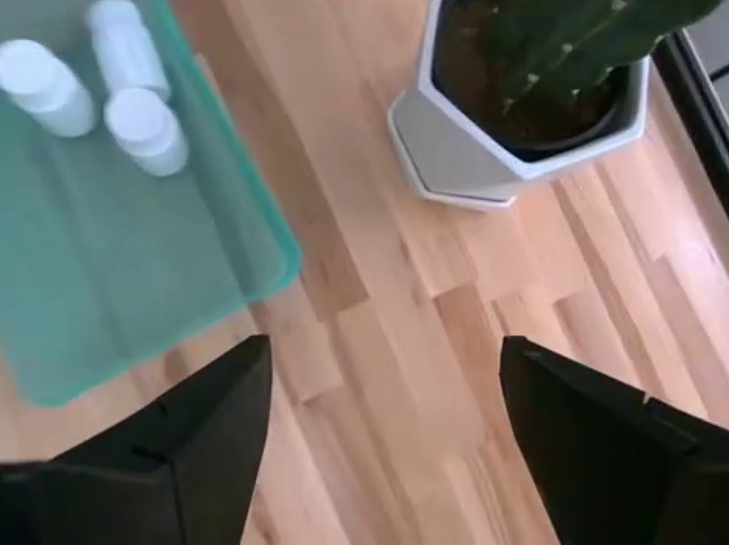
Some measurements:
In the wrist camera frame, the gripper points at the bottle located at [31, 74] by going up.
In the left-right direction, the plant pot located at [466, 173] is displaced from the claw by 6.2 cm right.
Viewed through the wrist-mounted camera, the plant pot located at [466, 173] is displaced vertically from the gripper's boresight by 0.2 cm up.
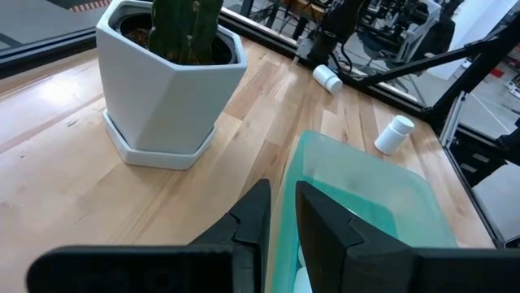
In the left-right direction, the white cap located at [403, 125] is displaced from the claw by 24.1 cm right.
